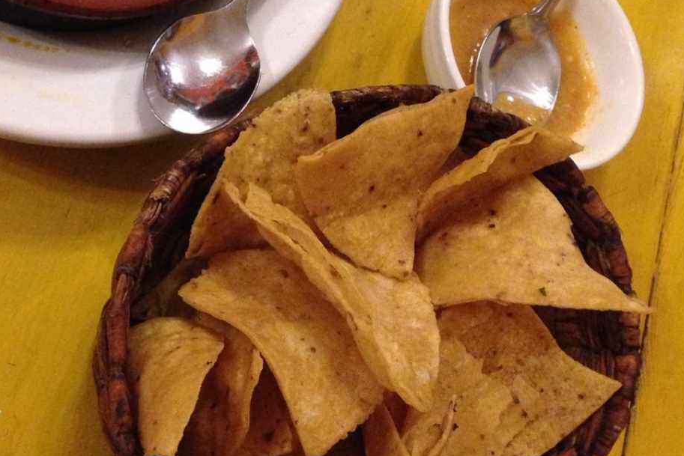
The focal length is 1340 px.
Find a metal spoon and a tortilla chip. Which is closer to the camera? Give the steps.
Metal spoon: at (528, 34), depth ≈ 50.5 cm
Tortilla chip: at (515, 257), depth ≈ 41.3 cm
Comparison: 41.3 < 50.5
Closer: tortilla chip
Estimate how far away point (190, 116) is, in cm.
43.7
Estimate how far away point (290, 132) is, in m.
0.41
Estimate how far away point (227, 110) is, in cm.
44.2
